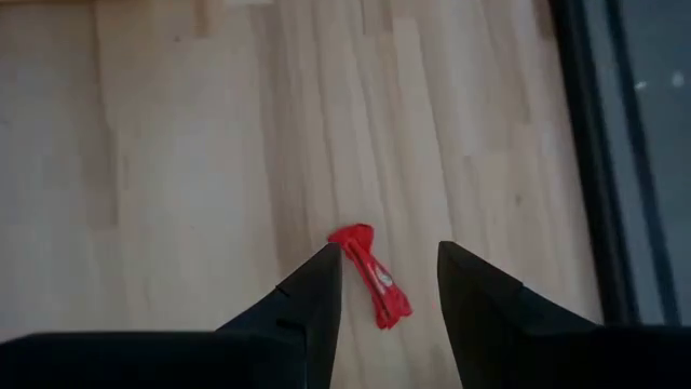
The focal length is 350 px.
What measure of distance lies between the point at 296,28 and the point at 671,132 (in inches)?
14.11

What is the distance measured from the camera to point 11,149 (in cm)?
24.8

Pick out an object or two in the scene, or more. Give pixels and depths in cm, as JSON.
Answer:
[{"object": "red candy", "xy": [370, 275], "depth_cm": 26.3}]

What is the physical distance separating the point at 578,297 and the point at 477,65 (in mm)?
226

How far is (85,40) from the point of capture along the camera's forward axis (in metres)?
0.261

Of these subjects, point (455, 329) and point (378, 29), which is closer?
point (455, 329)

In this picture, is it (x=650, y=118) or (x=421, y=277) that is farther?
(x=650, y=118)

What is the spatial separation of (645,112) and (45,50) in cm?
50.5

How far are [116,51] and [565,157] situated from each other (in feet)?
1.267

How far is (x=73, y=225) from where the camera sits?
25.1 centimetres

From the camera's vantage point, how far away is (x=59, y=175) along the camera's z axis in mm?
251

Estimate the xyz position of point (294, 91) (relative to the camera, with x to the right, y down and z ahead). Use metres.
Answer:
(-0.045, -0.086, 0.283)

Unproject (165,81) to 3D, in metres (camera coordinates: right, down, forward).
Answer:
(-0.141, -0.089, 0.268)

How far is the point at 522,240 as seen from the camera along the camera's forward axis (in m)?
0.306

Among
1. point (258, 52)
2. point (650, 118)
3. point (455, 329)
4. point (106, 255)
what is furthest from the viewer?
point (650, 118)

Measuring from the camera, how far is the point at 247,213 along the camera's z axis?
271 millimetres

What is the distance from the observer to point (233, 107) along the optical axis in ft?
0.901

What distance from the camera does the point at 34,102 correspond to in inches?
9.93
